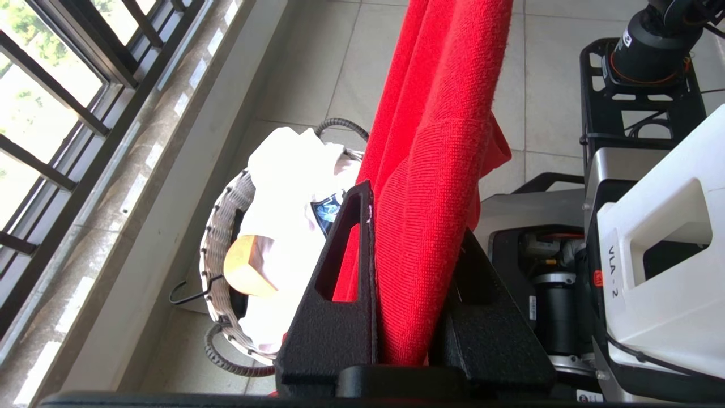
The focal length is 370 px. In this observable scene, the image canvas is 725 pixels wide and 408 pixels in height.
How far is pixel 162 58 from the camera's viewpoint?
86.6 cm

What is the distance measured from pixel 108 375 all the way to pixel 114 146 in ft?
1.565

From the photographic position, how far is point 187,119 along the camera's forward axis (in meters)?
0.867

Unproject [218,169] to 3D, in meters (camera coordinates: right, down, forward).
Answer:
(-0.409, -0.110, 1.057)

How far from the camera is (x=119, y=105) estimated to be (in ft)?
2.616

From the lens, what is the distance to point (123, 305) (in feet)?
2.504

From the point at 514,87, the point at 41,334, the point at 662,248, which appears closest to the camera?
the point at 662,248

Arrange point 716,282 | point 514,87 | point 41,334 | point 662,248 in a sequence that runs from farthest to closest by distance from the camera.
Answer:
point 514,87
point 41,334
point 662,248
point 716,282

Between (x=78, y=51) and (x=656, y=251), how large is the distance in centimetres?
105.6

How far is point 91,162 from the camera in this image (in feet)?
2.392

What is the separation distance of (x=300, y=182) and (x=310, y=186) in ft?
0.061

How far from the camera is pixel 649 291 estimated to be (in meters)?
0.352

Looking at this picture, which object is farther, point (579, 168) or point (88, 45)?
point (579, 168)

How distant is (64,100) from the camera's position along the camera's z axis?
2.188ft

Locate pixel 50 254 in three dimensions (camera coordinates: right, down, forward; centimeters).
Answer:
(-56.9, 8.6, 66.9)

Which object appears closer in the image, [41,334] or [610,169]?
[610,169]

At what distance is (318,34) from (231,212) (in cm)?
92.9

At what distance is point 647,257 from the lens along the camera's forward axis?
0.427 meters

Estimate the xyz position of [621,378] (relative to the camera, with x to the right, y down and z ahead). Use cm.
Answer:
(28.2, 18.4, 39.3)

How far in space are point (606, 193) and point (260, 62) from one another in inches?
42.27

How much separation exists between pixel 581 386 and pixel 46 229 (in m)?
0.982

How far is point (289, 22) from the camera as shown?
4.466 ft

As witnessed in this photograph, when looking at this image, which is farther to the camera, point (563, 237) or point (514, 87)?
point (514, 87)
